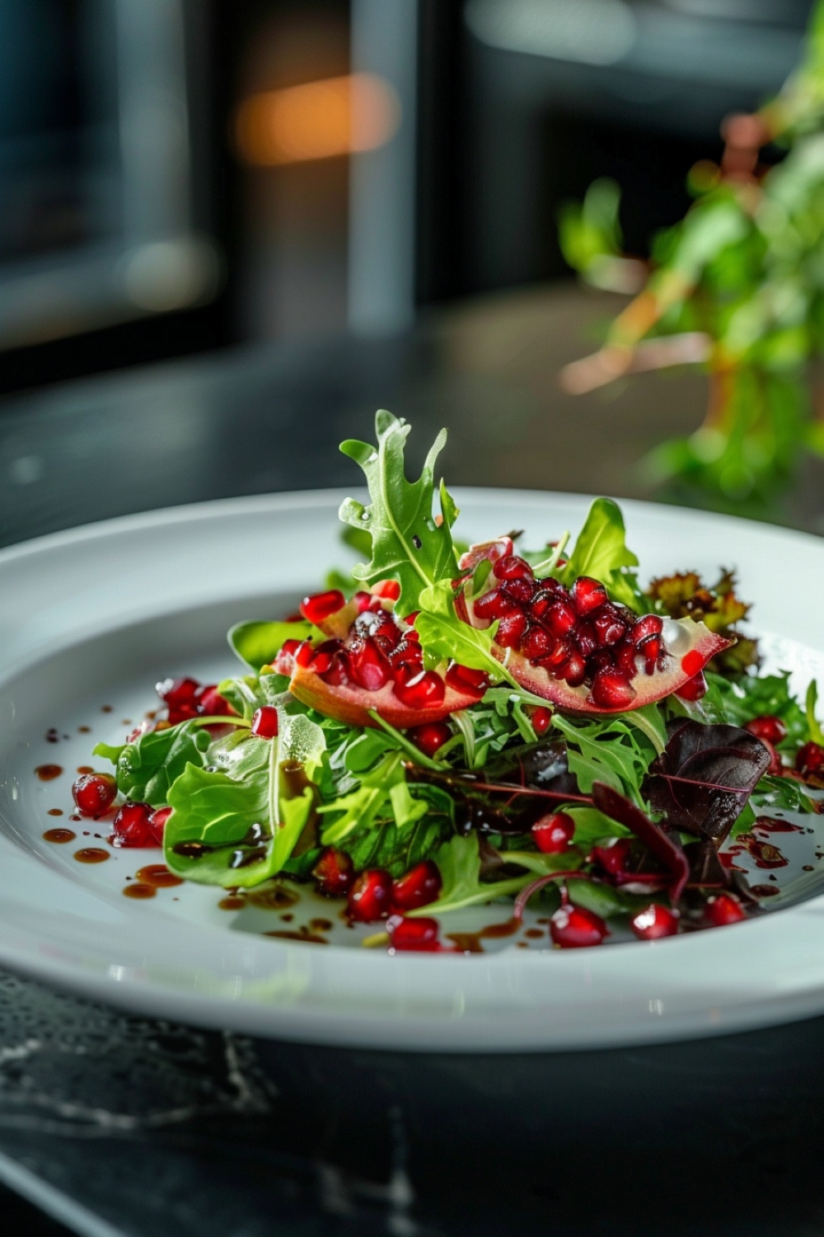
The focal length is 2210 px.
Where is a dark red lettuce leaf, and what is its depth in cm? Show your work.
Location: (705, 778)
Edge pixels: (665, 816), (752, 735)
Apparent size = √((752 − 665)² + (816 − 735)²) = 119 px
Real size ≈ 3.2 cm
Depth = focal length × real size / apparent size = 2210 × 3.2 / 119 = 59.4 cm
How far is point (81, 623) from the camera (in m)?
0.714
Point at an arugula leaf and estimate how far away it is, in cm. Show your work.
Location: (402, 515)
Edge pixels: (380, 411), (419, 606)
Apparent size = √((419 − 380)² + (606 − 411)²) = 199 px
Real size ≈ 5.4 cm
Depth = focal length × real size / apparent size = 2210 × 5.4 / 199 = 60.0 cm
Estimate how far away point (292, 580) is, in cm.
76.7
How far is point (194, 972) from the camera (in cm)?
48.7
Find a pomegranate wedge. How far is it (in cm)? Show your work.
Location: (587, 643)
Edge pixels: (465, 604), (700, 678)
Apparent size = √((700 − 465)² + (678 − 604)²) = 246 px
Real size ≈ 6.6 cm
Depth = focal length × real size / apparent size = 2210 × 6.6 / 246 = 59.3 cm
